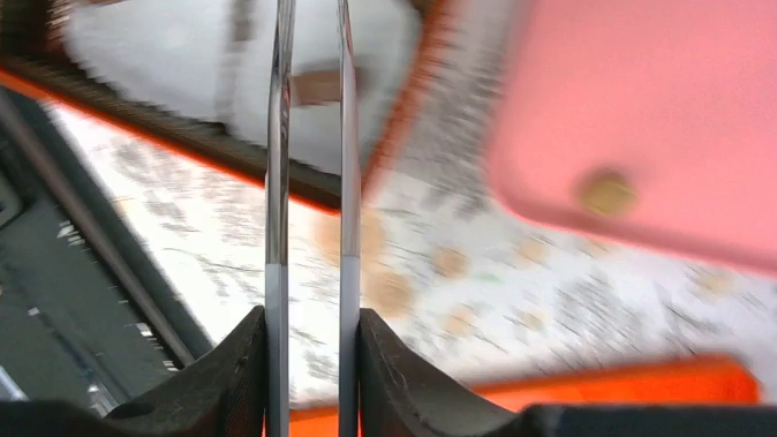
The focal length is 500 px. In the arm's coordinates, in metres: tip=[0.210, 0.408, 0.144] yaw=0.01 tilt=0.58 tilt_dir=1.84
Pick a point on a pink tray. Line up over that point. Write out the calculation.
Pink tray: pixel (653, 91)
Going straight down, the gripper lands at: (357, 214)
Error right in the picture: about 0.138 m
Error up in the picture: about 0.065 m
Picture right, in the arm's axes = (cos(yaw), sin(yaw)) = (cos(0.01), sin(0.01)) = (1.000, 0.010)
Picture up, in the arm's axes = (-sin(yaw), cos(yaw)) = (-0.010, 1.000)
Move = error right * picture right + error up * picture up = 0.138 * (1.000, 0.010) + 0.065 * (-0.010, 1.000) = (0.137, 0.066) m
Target = tip + move = (0.210, 0.408) + (0.137, 0.066) = (0.347, 0.474) m
Length of the move = sqrt(0.137^2 + 0.066^2) = 0.152 m
Already lined up (within 0.02 m)? 0.152 >= 0.02, so no
